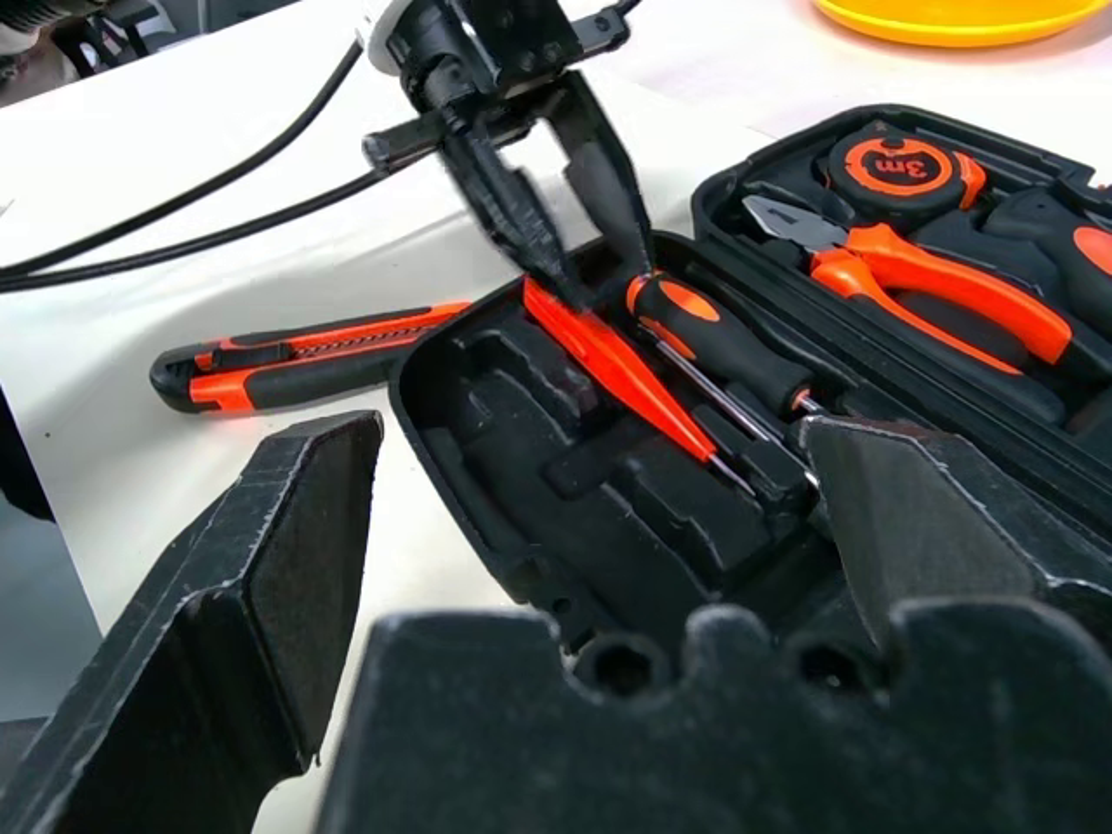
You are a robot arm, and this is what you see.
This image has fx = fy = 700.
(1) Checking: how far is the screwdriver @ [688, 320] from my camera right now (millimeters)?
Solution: 250
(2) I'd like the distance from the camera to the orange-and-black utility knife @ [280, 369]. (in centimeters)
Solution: 27.7
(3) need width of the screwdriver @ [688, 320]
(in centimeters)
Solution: 2.2
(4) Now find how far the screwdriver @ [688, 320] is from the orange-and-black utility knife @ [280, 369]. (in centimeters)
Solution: 16.0
